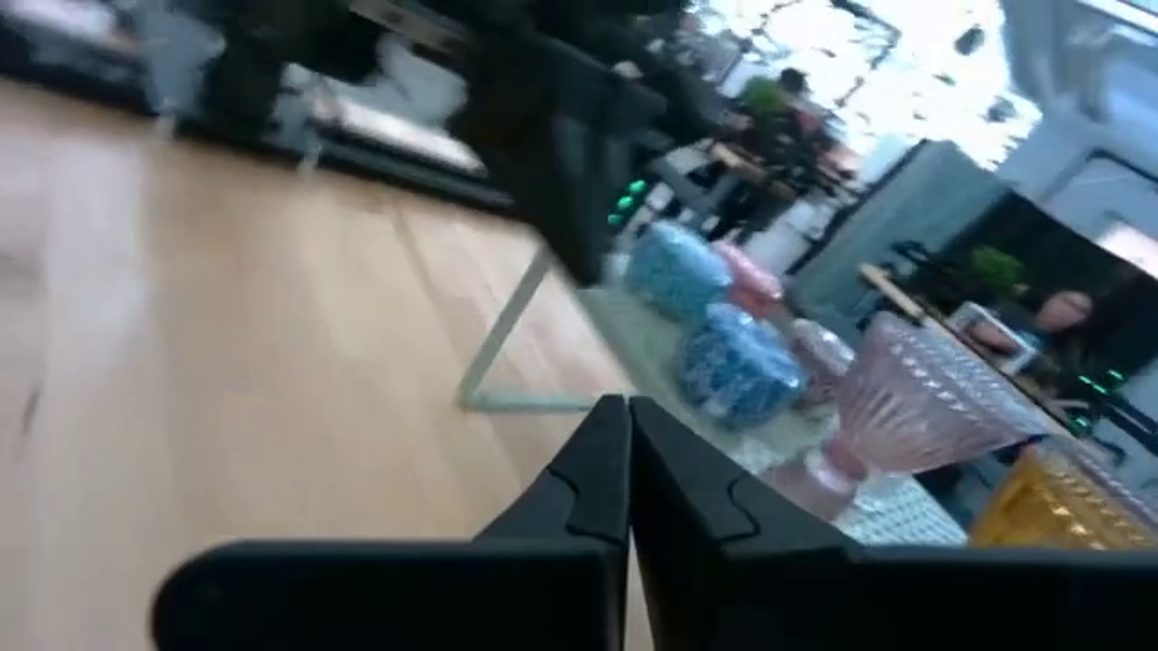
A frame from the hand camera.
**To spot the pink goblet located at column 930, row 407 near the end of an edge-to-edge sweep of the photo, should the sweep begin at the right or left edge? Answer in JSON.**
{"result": "left"}

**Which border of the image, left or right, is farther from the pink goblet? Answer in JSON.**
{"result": "left"}

